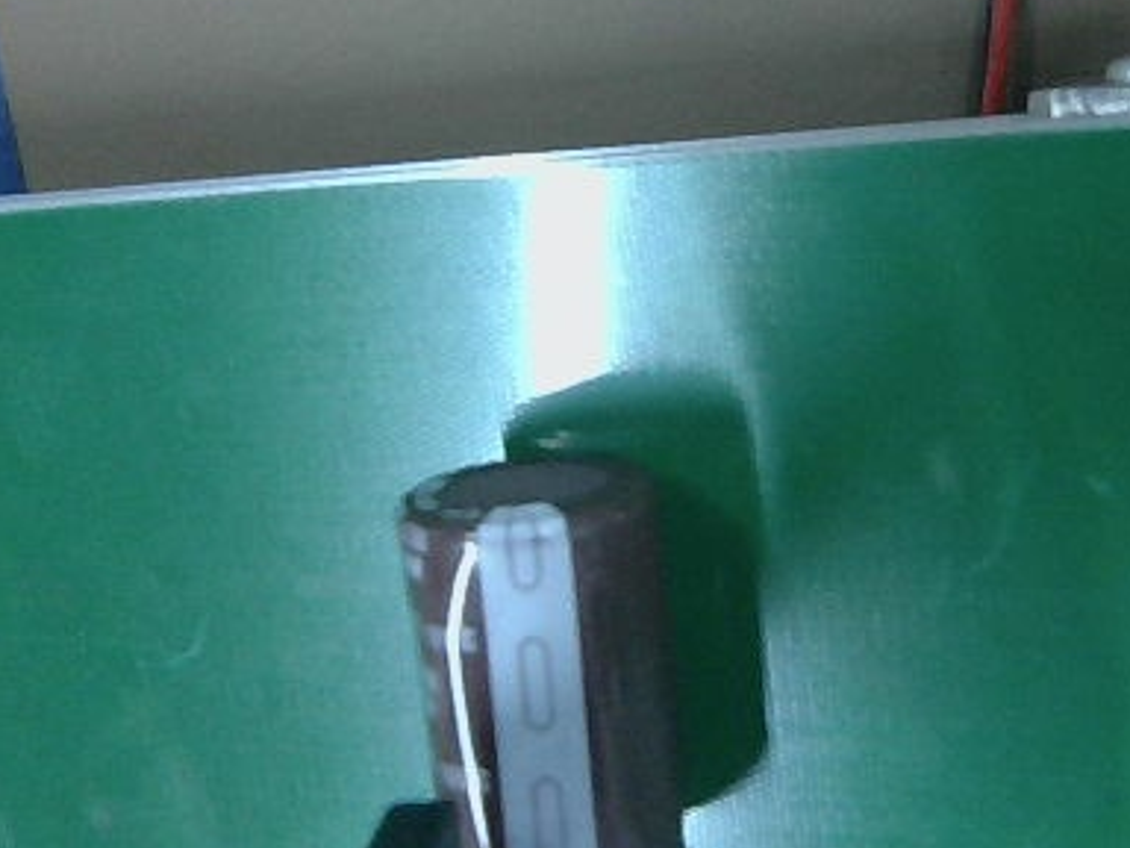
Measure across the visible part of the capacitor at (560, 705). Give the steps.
Real span ≈ 2.9 cm
Opposite edges: (430, 722), (672, 692)
Span in pixels = sqrt((672 - 430)^2 + (722 - 692)^2) = 244 px
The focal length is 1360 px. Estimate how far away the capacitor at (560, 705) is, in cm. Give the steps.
Depth = focal length * real span / span in pixels = 1360 * 2.9 / 244 = 16.2 cm
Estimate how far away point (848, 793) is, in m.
0.172
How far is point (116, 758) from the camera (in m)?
0.204
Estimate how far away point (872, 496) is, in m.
0.165
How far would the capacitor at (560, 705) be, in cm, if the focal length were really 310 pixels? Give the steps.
Depth = focal length * real span / span in pixels = 310 * 2.9 / 244 = 3.7 cm
